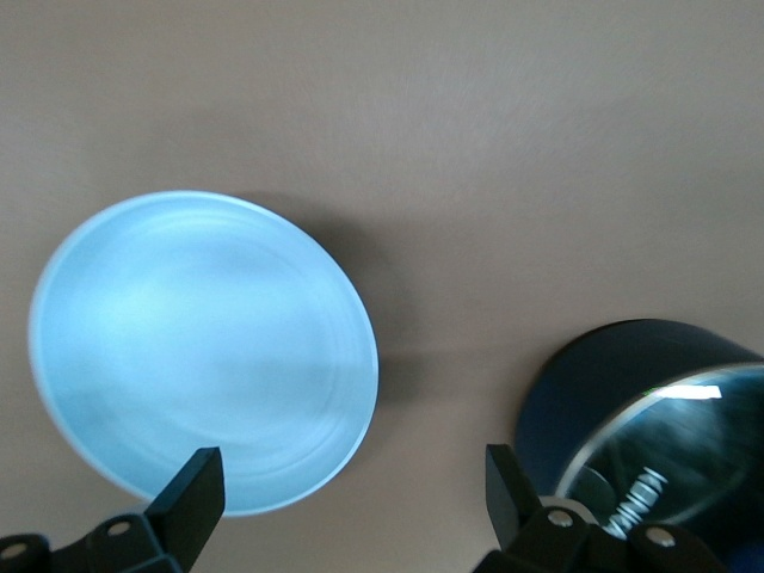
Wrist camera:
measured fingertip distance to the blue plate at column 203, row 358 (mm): 158
